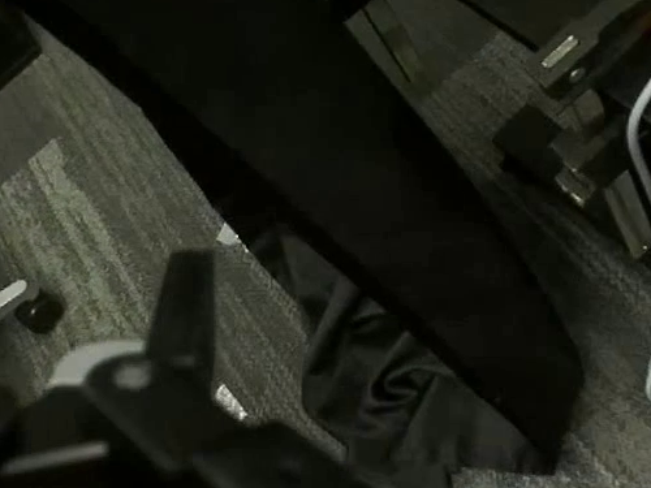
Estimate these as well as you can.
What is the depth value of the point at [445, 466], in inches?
48.8 inches
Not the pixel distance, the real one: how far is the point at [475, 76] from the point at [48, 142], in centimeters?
83.4 centimeters
